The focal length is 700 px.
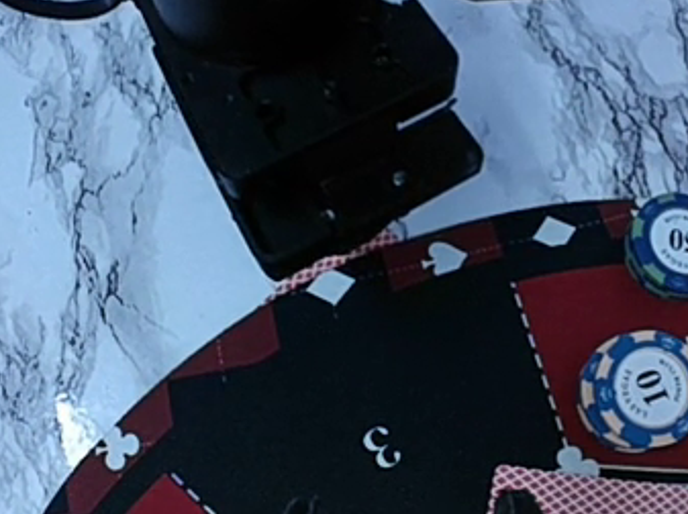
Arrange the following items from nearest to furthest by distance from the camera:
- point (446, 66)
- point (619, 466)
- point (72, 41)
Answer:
point (446, 66) → point (619, 466) → point (72, 41)

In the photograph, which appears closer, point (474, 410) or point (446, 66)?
point (446, 66)

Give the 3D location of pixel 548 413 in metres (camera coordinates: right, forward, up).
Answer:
(0.068, 0.227, -0.054)

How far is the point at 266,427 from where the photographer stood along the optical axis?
0.760ft

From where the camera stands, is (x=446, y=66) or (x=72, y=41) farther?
(x=72, y=41)

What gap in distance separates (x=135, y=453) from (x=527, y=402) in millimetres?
134

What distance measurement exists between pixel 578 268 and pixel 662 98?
0.095 meters

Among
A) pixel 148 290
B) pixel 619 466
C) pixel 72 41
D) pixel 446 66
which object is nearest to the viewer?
pixel 446 66

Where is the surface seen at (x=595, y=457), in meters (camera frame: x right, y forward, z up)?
(0.082, 0.220, -0.069)

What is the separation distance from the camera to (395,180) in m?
0.182

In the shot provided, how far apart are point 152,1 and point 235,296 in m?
0.114

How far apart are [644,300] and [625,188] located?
0.049 metres

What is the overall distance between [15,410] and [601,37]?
29.0 centimetres

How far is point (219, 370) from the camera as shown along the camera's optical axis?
0.240 meters

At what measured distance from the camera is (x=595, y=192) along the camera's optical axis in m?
0.263

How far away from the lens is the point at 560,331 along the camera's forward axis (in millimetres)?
238

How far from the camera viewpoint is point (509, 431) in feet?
0.742

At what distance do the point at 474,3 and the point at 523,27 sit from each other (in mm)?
26

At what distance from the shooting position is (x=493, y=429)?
227mm

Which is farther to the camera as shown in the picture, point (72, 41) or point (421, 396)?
point (72, 41)

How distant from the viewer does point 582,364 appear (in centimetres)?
23.3

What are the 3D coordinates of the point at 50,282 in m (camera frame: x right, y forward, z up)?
(-0.114, 0.259, -0.012)

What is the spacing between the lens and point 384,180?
0.596ft
